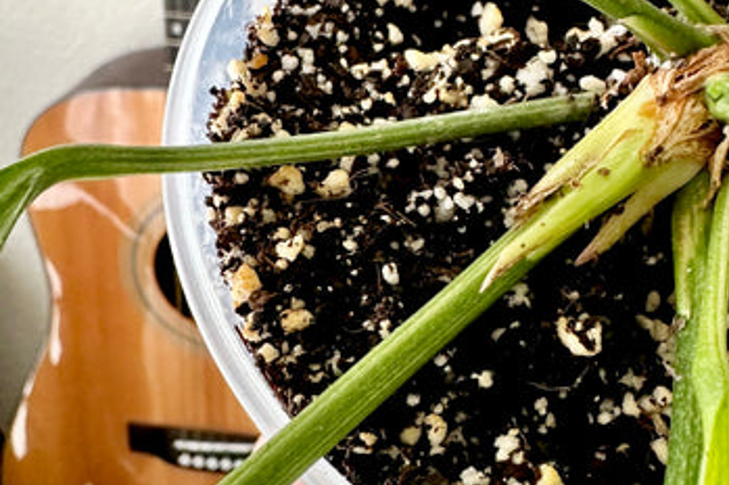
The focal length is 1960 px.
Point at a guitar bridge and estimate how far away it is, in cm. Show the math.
Position in the image: (191, 446)
Edge pixels: (130, 437), (247, 454)
Span in the image = √((247 − 130)² + (454 − 437)²) = 118 px
Physical span ≈ 8.3 cm
Depth = focal length × physical span ÷ span in the image = 1960 × 8.3 ÷ 118 = 137.9 cm
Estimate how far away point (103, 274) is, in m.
1.35
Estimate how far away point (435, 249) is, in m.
0.67
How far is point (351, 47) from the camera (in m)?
0.72
